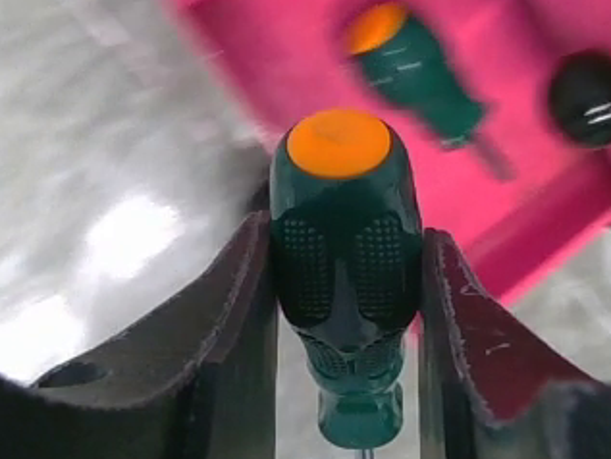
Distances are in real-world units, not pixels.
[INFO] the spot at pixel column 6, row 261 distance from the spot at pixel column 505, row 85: 0.198 metres
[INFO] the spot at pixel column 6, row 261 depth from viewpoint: 0.274 metres
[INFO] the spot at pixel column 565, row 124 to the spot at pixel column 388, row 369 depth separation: 0.070 metres
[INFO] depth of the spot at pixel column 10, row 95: 0.256 metres
